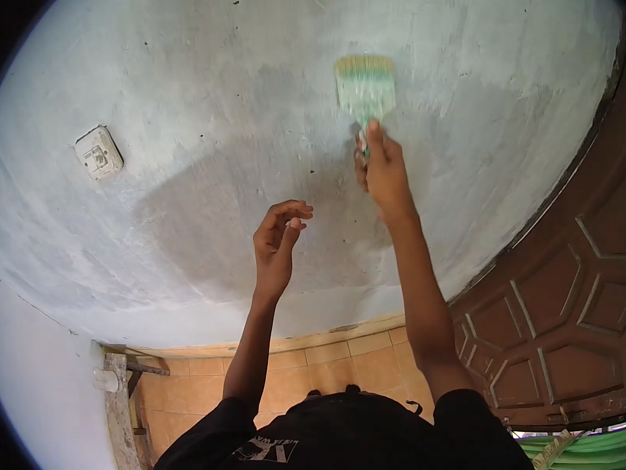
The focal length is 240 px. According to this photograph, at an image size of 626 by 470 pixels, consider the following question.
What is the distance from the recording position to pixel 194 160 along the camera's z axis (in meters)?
0.303

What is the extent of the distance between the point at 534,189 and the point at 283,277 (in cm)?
70.6

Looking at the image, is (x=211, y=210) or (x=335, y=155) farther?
(x=211, y=210)

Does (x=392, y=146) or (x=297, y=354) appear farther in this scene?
(x=297, y=354)

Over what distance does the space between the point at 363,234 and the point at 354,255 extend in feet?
0.308

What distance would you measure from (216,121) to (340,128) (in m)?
0.166

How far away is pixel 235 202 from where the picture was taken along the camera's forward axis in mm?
390

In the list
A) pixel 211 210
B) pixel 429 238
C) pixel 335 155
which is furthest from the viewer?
pixel 429 238

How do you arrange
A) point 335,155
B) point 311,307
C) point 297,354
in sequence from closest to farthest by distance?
point 335,155 → point 311,307 → point 297,354

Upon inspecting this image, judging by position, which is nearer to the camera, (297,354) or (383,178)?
(383,178)

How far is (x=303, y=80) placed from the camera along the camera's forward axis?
244 millimetres

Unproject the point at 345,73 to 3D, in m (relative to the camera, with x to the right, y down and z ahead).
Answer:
(0.033, -0.186, 0.231)

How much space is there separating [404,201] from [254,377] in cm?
38.3

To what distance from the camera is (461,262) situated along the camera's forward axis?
778 mm

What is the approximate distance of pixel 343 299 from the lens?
2.822 feet

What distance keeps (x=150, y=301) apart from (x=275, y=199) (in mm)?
589

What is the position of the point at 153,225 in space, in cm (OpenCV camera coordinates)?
(-30.6, -2.1, 38.8)

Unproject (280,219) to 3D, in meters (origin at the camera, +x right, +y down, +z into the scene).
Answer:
(-0.044, -0.021, 0.325)

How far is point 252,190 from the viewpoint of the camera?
37.7 cm

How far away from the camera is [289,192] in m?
0.398

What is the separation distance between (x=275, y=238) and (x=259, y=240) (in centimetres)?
2.3

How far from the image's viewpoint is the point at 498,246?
0.725m

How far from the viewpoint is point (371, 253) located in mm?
604
